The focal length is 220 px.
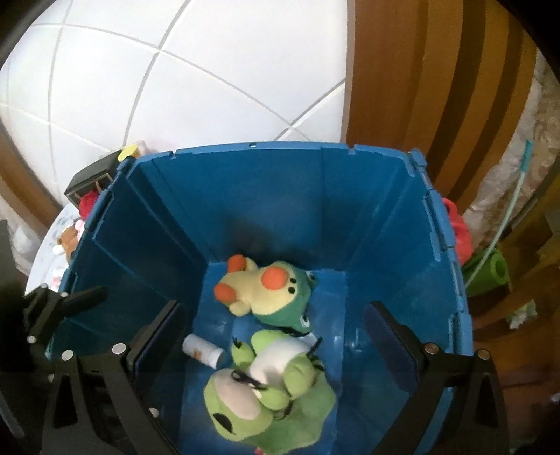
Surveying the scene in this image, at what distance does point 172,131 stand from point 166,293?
47.5 centimetres

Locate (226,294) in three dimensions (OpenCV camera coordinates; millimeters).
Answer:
(-84, 95, 354)

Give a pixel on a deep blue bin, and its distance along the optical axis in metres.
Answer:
(262,185), 0.287 metres

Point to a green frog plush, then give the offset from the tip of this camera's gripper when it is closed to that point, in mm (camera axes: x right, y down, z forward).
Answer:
(273, 402), offset (-5, 195, 112)

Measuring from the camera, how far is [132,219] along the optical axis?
0.267 metres

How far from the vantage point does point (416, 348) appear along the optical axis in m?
0.064

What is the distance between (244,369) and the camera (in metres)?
0.301

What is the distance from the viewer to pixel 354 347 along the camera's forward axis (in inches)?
12.63

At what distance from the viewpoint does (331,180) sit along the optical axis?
26.5 centimetres

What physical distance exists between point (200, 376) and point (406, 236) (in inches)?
17.25

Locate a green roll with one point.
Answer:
(489, 273)

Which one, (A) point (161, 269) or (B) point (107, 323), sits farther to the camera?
(A) point (161, 269)

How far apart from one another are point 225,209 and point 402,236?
26.0 cm

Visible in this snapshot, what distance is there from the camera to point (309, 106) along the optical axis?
476 millimetres

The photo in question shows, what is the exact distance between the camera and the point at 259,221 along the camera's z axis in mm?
352

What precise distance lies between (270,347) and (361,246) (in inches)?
9.10

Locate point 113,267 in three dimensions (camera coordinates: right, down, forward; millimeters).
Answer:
(-218, 39, 228)

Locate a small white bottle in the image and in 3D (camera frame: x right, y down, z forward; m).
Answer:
(203, 349), at (-0.135, 0.207, 0.350)

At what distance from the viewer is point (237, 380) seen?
10.88 inches

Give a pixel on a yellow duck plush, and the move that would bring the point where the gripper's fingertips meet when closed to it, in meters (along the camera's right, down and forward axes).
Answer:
(258,287), offset (-0.030, 0.046, 0.233)

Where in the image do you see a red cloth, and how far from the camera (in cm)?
(458,227), 37.2 cm

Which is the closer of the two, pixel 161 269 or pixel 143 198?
pixel 143 198

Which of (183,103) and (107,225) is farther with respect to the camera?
(183,103)
